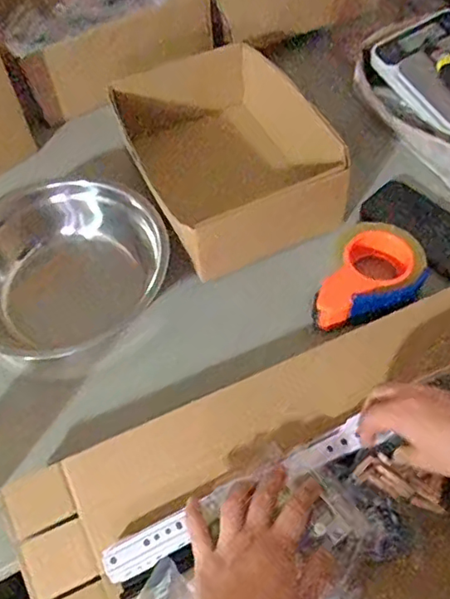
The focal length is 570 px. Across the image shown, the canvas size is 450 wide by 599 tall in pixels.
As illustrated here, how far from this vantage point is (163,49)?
3.136 feet

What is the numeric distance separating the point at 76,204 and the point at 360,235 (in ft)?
1.16

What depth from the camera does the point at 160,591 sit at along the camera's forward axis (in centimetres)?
51.0

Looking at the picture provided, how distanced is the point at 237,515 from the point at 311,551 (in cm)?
6.8

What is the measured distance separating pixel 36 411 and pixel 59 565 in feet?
0.63

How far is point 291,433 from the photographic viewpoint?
57.0cm

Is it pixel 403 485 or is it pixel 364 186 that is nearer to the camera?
pixel 403 485

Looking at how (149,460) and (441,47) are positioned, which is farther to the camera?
(441,47)

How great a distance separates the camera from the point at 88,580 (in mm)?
533

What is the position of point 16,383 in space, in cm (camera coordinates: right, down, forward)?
(-24.3, 9.8, 67.1)

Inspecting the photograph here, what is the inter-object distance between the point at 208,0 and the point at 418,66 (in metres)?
0.36

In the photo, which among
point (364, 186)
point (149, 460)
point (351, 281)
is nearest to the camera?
point (149, 460)

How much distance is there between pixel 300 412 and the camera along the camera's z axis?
1.937 feet

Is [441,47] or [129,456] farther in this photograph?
[441,47]

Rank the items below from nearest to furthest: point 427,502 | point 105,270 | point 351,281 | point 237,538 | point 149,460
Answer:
point 237,538, point 427,502, point 149,460, point 351,281, point 105,270

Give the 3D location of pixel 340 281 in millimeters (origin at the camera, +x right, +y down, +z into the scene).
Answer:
(131, -20, 643)

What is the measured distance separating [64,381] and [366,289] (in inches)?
14.65

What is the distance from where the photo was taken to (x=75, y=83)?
90.9cm

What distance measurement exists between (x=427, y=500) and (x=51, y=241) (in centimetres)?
50.7

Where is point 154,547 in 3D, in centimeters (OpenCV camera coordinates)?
(-6.4, 22.5, 52.2)

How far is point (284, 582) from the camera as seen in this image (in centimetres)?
44.0

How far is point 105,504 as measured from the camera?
0.55 metres

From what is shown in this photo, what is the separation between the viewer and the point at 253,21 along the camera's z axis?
1.11 meters
